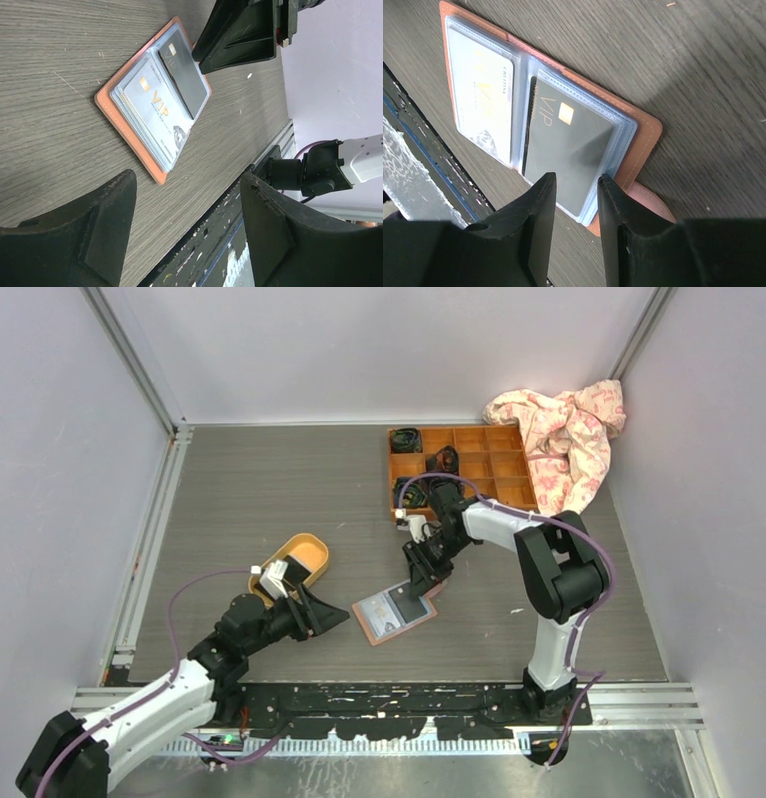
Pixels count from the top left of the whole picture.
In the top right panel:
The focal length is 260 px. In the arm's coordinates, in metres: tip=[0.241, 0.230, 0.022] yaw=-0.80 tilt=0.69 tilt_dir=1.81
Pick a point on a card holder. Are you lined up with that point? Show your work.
Card holder: at (648, 127)
Going straight down, the gripper lands at: (582, 172)
Offset right in the picture: about 0.033 m
Offset up in the picture: about 0.039 m
Picture right, in the arm's axes = (cos(yaw), sin(yaw)) = (cos(-0.80), sin(-0.80)) = (0.697, -0.717)
Picture up, in the arm's axes = (-sin(yaw), cos(yaw)) = (0.717, 0.697)
Move = offset right * picture right + offset up * picture up = 0.033 * (0.697, -0.717) + 0.039 * (0.717, 0.697) = (0.051, 0.004) m
Goal = tip + move = (0.241, 0.230) + (0.051, 0.004) = (0.292, 0.234) m
Length of the move = sqrt(0.051^2 + 0.004^2) = 0.051 m
Lined up (within 0.02 m)? 0.051 >= 0.02, so no
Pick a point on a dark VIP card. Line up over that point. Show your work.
Dark VIP card: at (568, 138)
Going straight down, the gripper lands at: (582, 172)
Offset right in the picture: about -0.009 m
Offset up in the picture: about 0.021 m
Picture right, in the arm's axes = (cos(yaw), sin(yaw)) = (cos(-0.80), sin(-0.80)) = (0.697, -0.717)
Picture up, in the arm's axes = (-sin(yaw), cos(yaw)) = (0.717, 0.697)
Move = offset right * picture right + offset up * picture up = -0.009 * (0.697, -0.717) + 0.021 * (0.717, 0.697) = (0.009, 0.021) m
Goal = tip + move = (0.241, 0.230) + (0.009, 0.021) = (0.250, 0.251) m
Length of the move = sqrt(0.009^2 + 0.021^2) = 0.023 m
Lined up before the move (within 0.02 m)? 0.023 >= 0.02, so no
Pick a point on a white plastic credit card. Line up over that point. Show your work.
White plastic credit card: at (482, 96)
Going straight down, the gripper lands at: (582, 172)
Offset right in the picture: about -0.078 m
Offset up in the picture: about 0.032 m
Picture right, in the arm's axes = (cos(yaw), sin(yaw)) = (cos(-0.80), sin(-0.80)) = (0.697, -0.717)
Picture up, in the arm's axes = (-sin(yaw), cos(yaw)) = (0.717, 0.697)
Move = offset right * picture right + offset up * picture up = -0.078 * (0.697, -0.717) + 0.032 * (0.717, 0.697) = (-0.031, 0.078) m
Goal = tip + move = (0.241, 0.230) + (-0.031, 0.078) = (0.210, 0.308) m
Length of the move = sqrt((-0.031)^2 + 0.078^2) = 0.084 m
Lined up before the move (within 0.02 m)? 0.084 >= 0.02, so no
